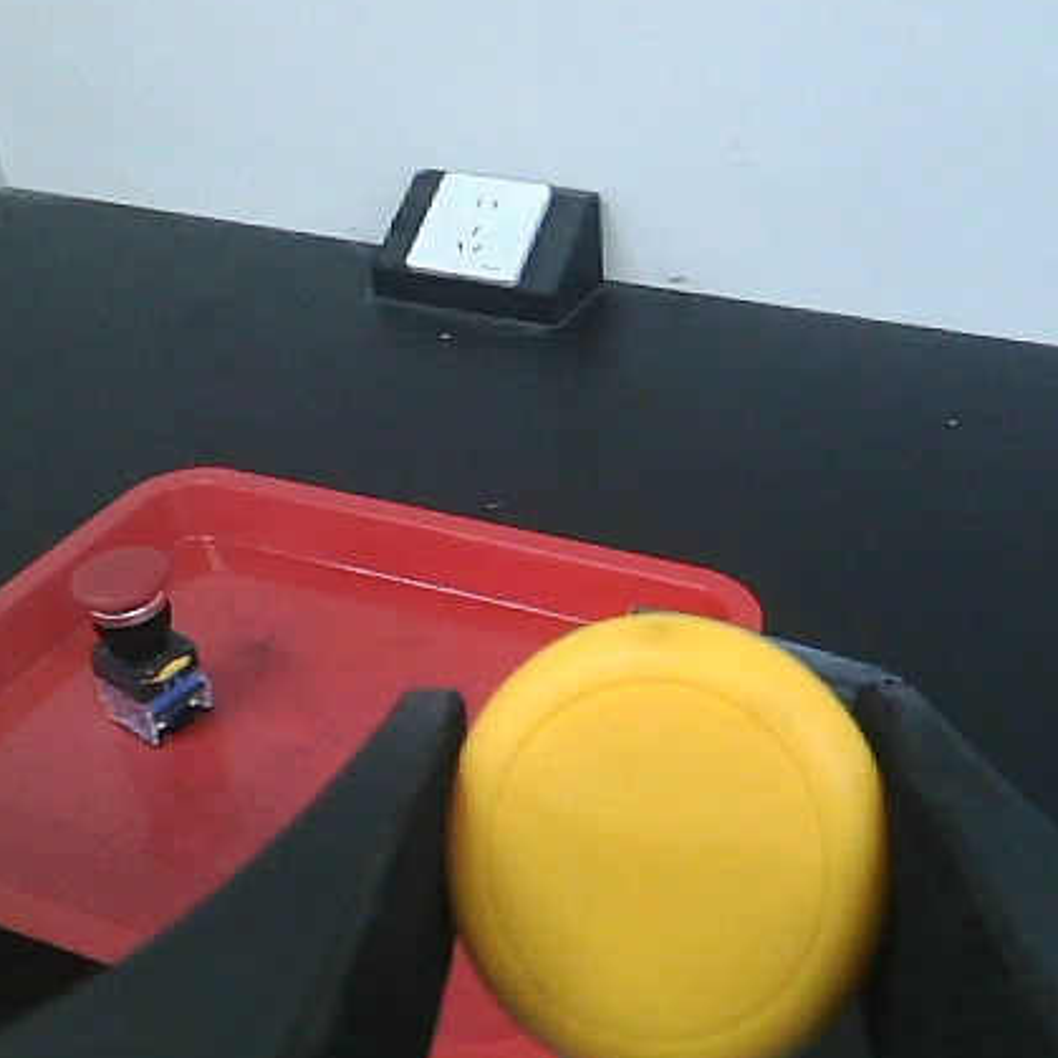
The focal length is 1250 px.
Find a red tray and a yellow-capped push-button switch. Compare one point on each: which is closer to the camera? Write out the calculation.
Red tray: at (16, 811), depth ≈ 49.1 cm
Yellow-capped push-button switch: at (667, 819), depth ≈ 10.1 cm
Comparison: 10.1 < 49.1
Closer: yellow-capped push-button switch
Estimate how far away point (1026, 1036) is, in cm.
7.3
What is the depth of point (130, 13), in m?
0.97
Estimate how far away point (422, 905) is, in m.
0.10
